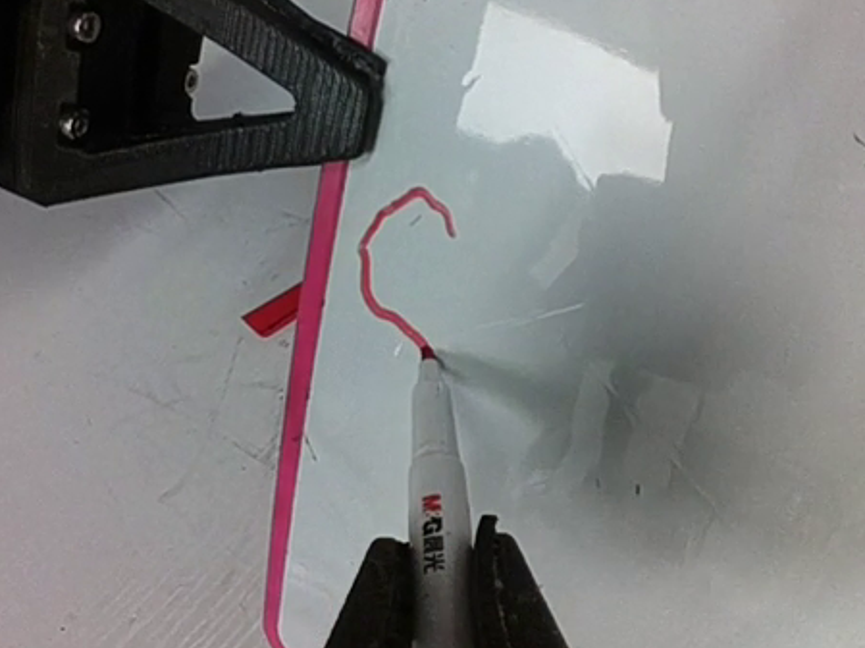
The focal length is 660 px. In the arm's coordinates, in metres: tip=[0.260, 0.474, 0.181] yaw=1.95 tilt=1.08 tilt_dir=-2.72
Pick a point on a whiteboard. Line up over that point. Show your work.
Whiteboard: pixel (802, 191)
Spot straight below the gripper: (477, 610)
Error right in the picture ≈ 0.065 m
Error up in the picture ≈ 0.055 m
Picture right, in the arm's axes = (cos(yaw), sin(yaw)) = (cos(1.95), sin(1.95)) = (-0.370, 0.929)
Picture up, in the arm's axes = (-sin(yaw), cos(yaw)) = (-0.929, -0.370)
Move = error right · picture right + error up · picture up = 0.065 · (-0.370, 0.929) + 0.055 · (-0.929, -0.370) = (-0.075, 0.040) m
New position = tip + move = (0.260, 0.474) + (-0.075, 0.040) = (0.185, 0.514) m
Distance to move = √((-0.075)² + 0.040²) = 0.085 m
Lined up already (within 0.02 m)? 0.085 ≥ 0.02, so no
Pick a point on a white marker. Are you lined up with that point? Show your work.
White marker: pixel (432, 473)
Spot straight below the gripper: (477, 610)
Error right in the picture ≈ -0.004 m
Error up in the picture ≈ 0.015 m
Picture right, in the arm's axes = (cos(yaw), sin(yaw)) = (cos(1.95), sin(1.95)) = (-0.370, 0.929)
Picture up, in the arm's axes = (-sin(yaw), cos(yaw)) = (-0.929, -0.370)
Move = error right · picture right + error up · picture up = -0.004 · (-0.370, 0.929) + 0.015 · (-0.929, -0.370) = (-0.012, -0.009) m
New position = tip + move = (0.260, 0.474) + (-0.012, -0.009) = (0.248, 0.465) m
Distance to move = √((-0.012)² + (-0.009)²) = 0.015 m
Lined up (within 0.02 m)? 0.015 < 0.02, so yes
